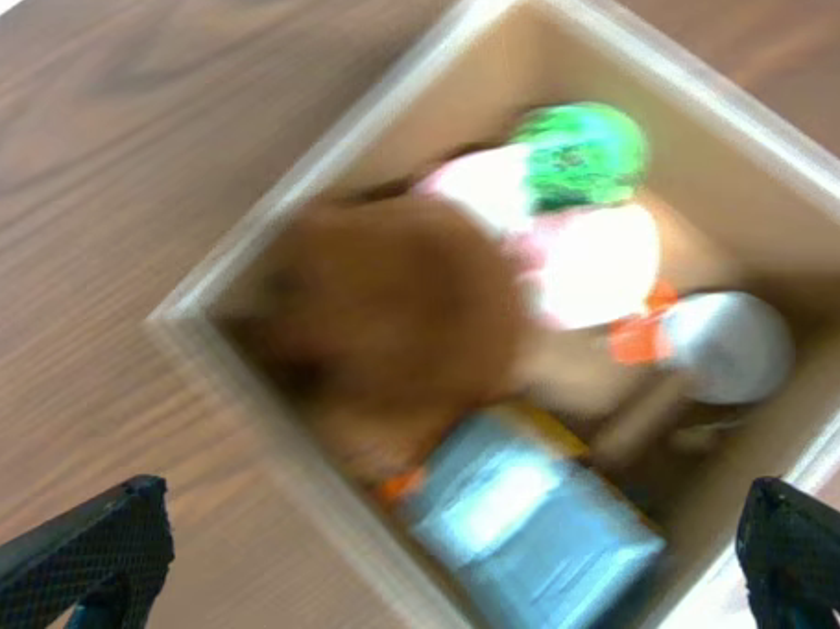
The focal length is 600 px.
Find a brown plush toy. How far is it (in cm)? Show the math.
Location: (390, 323)
Endpoints: (302, 210), (466, 414)
Apparent span = √((466 - 302)² + (414 - 210)²) = 262 px
Actual span ≈ 9.3 cm
Distance = focal length · actual span / apparent span = 600 · 9.3 / 262 = 21.3 cm
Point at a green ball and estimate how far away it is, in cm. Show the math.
Location: (586, 141)
Endpoints: (528, 162), (647, 146)
Apparent span = √((647 - 528)² + (162 - 146)²) = 120 px
Actual span ≈ 5.4 cm
Distance = focal length · actual span / apparent span = 600 · 5.4 / 120 = 27.0 cm
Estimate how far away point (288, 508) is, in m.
0.289
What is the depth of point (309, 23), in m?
0.351
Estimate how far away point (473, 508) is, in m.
0.198
